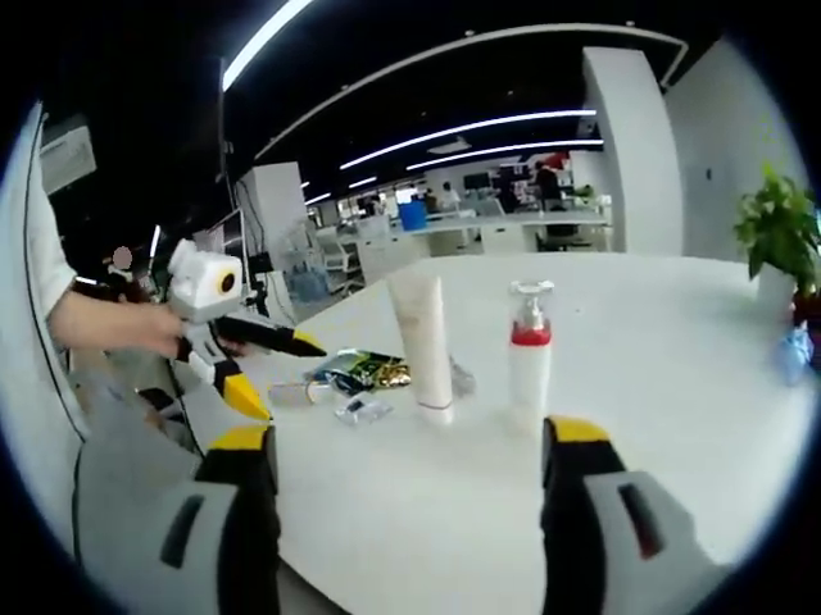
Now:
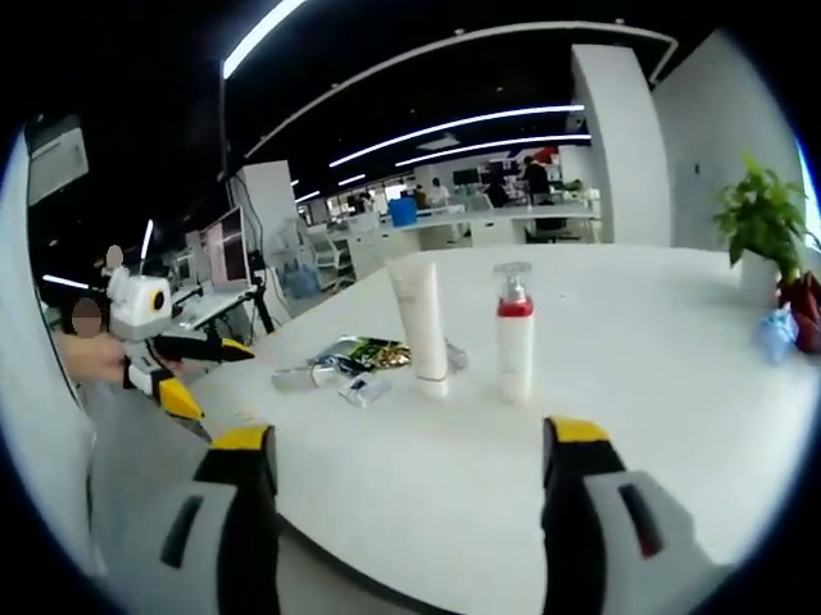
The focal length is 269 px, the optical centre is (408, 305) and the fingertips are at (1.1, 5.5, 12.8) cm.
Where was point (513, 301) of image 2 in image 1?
[530, 326]
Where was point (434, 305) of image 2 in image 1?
[438, 324]
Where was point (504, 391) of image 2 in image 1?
[515, 421]
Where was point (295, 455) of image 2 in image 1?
[288, 478]
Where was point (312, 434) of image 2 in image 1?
[306, 457]
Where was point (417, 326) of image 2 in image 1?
[420, 350]
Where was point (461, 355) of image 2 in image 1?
[467, 379]
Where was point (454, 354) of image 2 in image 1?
[460, 377]
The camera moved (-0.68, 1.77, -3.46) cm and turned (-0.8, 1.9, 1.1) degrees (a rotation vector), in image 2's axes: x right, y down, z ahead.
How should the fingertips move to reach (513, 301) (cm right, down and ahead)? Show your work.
Same point in image 1: (530, 326)
Lens distortion: too large to triangulate
Depth by eye ≈ 25.5 cm
Right of the camera ≈ 10.6 cm
Down from the camera ≈ -0.4 cm
From the fingertips = (right, down, depth) - fingertips = (10.6, -0.4, 25.5) - (1.1, 5.5, 12.8) = (9.5, -5.9, 12.7) cm
Is that point where the fingertips would close? no
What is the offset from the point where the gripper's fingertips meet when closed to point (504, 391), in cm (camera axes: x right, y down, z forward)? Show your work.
Same point in image 1: (515, 421)
Lens distortion: too large to triangulate
Depth by eye ≈ 29.7 cm
Right of the camera ≈ 11.6 cm
Down from the camera ≈ 10.3 cm
From the fingertips = (right, down, depth) - fingertips = (11.6, 10.3, 29.7) - (1.1, 5.5, 12.8) = (10.5, 4.8, 16.9) cm
Is that point where the fingertips would close? no
